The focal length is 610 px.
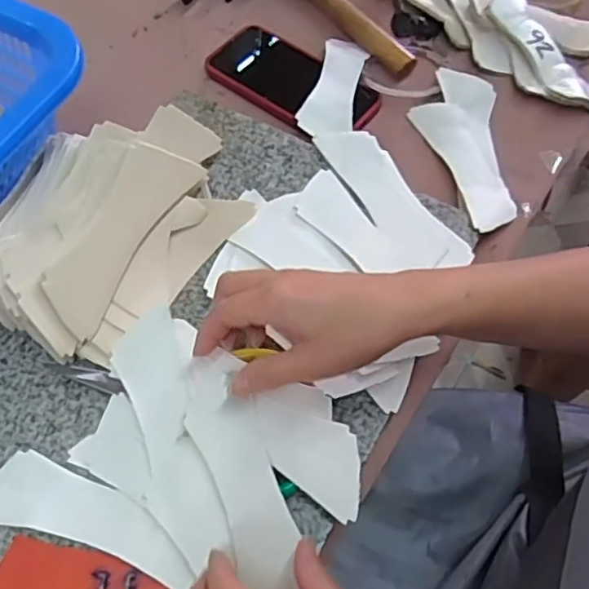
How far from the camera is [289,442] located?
1.307 feet

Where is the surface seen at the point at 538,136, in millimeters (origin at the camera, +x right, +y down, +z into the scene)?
(227, -147, 569)

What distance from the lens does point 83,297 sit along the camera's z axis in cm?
42.5

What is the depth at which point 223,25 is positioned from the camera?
632 millimetres

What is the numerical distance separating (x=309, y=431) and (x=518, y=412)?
9.77 inches

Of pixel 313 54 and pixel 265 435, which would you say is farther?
pixel 313 54

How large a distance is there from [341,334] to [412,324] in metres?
0.041

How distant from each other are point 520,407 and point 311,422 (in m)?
0.252

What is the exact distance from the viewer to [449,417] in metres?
0.561

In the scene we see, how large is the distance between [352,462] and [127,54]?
468 millimetres

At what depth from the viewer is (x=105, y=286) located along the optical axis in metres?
0.438

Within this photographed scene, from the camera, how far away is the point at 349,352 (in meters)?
0.352

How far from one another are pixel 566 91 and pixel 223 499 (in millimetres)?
473

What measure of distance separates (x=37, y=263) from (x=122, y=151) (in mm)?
107

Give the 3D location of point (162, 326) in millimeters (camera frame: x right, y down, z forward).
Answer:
(-95, 23, 437)

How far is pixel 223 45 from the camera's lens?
2.024 feet

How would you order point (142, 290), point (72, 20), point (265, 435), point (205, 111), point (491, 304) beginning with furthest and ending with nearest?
point (72, 20), point (205, 111), point (142, 290), point (265, 435), point (491, 304)

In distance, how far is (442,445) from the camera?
0.548m

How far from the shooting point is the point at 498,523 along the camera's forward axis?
1.575ft

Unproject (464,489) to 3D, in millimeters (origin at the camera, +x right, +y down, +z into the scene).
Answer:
(145, 167, 521)

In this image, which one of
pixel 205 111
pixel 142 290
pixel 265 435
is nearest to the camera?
pixel 265 435

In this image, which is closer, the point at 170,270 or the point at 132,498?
the point at 132,498
